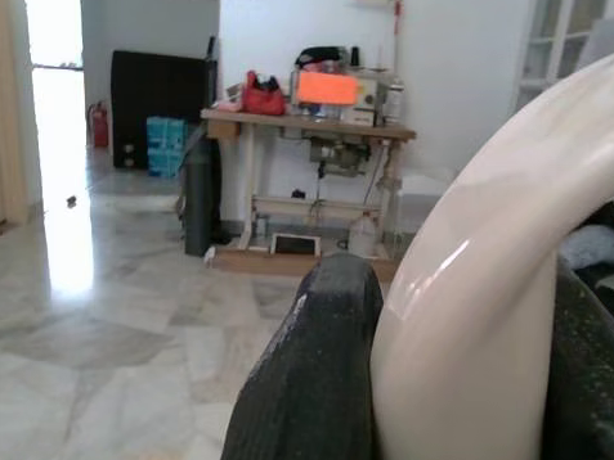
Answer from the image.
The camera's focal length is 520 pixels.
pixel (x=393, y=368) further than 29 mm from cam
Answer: yep
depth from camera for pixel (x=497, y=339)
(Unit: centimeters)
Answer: 5.5 cm
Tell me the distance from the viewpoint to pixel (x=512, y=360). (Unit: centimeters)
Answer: 5.5 cm
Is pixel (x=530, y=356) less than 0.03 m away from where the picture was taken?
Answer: nope
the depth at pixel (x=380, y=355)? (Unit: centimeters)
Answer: 6.2 cm
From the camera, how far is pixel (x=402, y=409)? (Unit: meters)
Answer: 0.058 m
